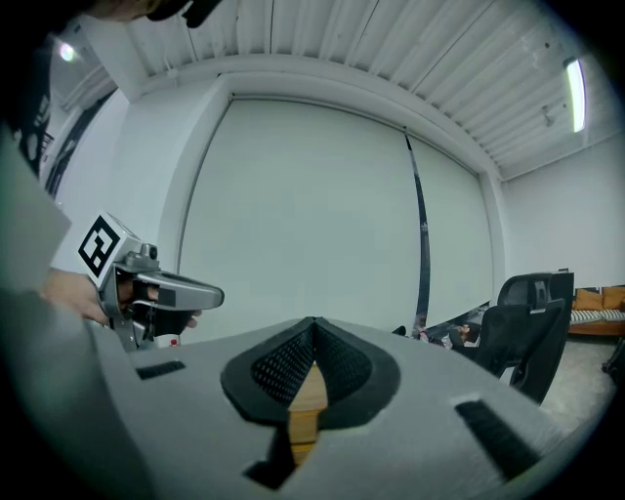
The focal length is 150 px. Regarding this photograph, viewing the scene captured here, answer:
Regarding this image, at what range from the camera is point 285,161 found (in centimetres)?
94.2

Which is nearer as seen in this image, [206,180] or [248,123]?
[206,180]

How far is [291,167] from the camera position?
0.946 metres

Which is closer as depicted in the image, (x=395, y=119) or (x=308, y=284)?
(x=308, y=284)

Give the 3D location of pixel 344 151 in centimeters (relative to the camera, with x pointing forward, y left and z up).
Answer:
(105.8, -22.3, 75.2)

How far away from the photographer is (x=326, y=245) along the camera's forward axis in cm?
93.5

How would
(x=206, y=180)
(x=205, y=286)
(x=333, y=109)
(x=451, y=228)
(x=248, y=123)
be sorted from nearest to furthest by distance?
1. (x=205, y=286)
2. (x=206, y=180)
3. (x=248, y=123)
4. (x=333, y=109)
5. (x=451, y=228)

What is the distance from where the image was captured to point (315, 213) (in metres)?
0.943

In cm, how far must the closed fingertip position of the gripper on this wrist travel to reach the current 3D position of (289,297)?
79.5

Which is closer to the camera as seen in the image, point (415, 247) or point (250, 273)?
point (250, 273)

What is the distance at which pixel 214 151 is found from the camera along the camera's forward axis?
2.756 ft

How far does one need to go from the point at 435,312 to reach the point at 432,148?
186.3 cm

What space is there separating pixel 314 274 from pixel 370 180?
84.0cm

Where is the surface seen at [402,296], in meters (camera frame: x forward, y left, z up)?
(1.033, -0.675, -0.391)

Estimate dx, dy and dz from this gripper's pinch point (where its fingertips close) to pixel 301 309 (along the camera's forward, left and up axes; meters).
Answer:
(0.747, 0.082, -0.325)

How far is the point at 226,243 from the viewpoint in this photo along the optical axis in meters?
0.798

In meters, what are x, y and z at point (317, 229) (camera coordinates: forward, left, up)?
(0.934, -0.011, 0.110)

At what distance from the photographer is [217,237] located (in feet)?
2.589

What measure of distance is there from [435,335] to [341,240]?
125.3cm

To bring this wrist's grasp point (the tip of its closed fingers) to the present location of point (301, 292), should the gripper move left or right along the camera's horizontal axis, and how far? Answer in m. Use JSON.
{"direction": "left", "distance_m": 0.082}

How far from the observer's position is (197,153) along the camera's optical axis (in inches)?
30.13

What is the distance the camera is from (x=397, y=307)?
101.3 cm

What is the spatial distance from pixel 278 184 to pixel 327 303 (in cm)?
82.4

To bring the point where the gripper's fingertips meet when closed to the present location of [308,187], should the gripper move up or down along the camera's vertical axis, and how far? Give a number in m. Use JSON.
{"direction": "up", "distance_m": 0.449}

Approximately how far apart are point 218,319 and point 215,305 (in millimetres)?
810

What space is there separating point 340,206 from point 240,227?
65.4 cm

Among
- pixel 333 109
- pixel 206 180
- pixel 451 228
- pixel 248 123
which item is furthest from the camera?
pixel 451 228
